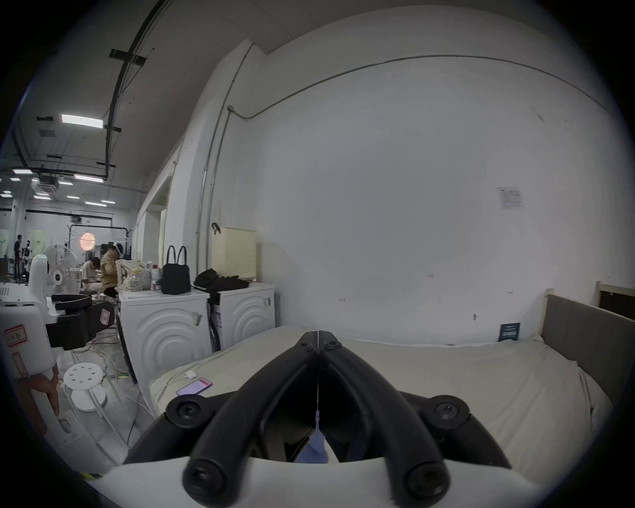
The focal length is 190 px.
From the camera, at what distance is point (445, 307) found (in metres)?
1.034

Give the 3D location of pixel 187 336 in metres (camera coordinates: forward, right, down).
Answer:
(0.886, -0.783, 0.493)

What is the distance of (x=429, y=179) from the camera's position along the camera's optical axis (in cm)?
111.4

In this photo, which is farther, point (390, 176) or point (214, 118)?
point (214, 118)

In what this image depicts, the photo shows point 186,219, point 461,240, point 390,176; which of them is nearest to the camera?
point 461,240

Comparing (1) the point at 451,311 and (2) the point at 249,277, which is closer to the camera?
(1) the point at 451,311

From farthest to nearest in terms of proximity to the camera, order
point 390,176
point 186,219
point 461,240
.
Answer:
point 186,219
point 390,176
point 461,240

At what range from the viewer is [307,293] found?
1.589m

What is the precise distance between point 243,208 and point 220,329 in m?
1.483

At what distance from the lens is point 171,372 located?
0.610 metres

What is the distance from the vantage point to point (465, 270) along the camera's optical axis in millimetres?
978

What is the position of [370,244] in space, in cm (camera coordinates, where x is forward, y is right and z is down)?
(132.9, 38.8, -7.3)

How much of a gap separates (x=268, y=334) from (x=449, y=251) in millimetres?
1381

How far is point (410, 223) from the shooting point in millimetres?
1189

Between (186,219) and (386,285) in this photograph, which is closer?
(386,285)

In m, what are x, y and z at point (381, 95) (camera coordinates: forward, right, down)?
(1.275, 0.602, -1.488)

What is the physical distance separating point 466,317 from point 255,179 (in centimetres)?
241.8

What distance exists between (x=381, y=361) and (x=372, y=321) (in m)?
0.415

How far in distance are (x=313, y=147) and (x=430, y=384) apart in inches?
78.20

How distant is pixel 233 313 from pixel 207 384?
0.634 metres

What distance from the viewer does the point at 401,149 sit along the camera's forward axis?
121.3 centimetres

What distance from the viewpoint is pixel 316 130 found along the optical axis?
1.626 metres

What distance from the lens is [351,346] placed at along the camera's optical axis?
43.31 inches
